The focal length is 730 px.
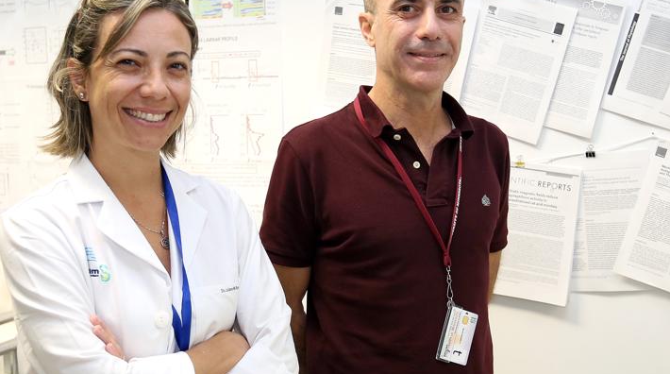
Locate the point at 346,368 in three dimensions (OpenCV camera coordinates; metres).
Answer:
(0.02, 0.34, 1.35)

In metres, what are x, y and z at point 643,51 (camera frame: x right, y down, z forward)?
(0.79, -0.35, 1.81)

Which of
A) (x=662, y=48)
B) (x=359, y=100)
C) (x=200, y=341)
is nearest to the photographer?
(x=200, y=341)

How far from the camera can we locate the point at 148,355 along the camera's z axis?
3.76 feet

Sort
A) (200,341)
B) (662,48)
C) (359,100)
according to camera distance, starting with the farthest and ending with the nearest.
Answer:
1. (662,48)
2. (359,100)
3. (200,341)

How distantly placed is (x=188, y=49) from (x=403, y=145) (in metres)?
0.43

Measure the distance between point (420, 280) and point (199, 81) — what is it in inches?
50.5

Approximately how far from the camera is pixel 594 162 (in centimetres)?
189

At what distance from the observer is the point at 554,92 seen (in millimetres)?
1902

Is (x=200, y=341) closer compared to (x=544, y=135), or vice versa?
(x=200, y=341)

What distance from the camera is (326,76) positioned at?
215 centimetres

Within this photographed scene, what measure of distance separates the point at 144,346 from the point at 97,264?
142 millimetres

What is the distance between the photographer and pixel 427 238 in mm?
1346

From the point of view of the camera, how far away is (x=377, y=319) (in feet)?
4.38

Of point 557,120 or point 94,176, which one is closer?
point 94,176

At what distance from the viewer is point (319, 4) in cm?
216

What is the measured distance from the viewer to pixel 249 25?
2.27 meters

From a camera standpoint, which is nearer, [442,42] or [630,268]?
[442,42]

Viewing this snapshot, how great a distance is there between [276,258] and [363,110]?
1.09 feet

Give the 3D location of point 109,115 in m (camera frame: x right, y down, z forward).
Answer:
(-0.34, -0.11, 1.17)

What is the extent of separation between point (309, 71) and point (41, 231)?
121cm

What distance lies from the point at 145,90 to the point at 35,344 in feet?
1.32

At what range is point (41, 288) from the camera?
1079mm
